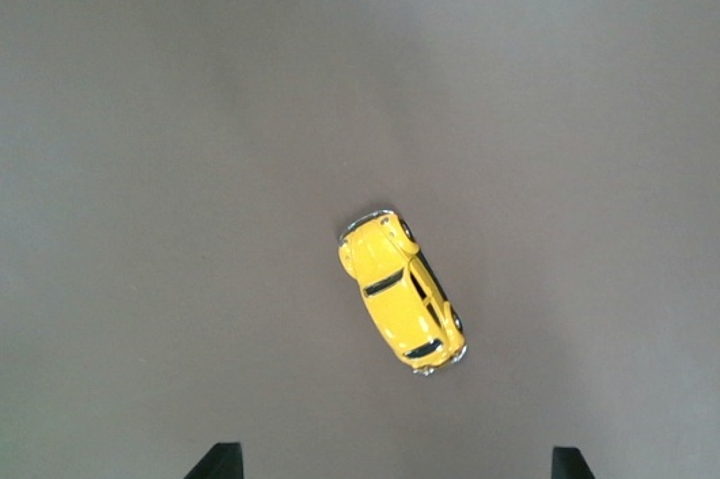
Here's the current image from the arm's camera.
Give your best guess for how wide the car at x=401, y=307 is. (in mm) Around 48 mm, I'd say.
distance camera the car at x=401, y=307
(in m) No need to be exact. The camera is 0.32 m from the car at x=401, y=307.
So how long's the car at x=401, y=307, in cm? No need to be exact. I make the car at x=401, y=307 about 11 cm.
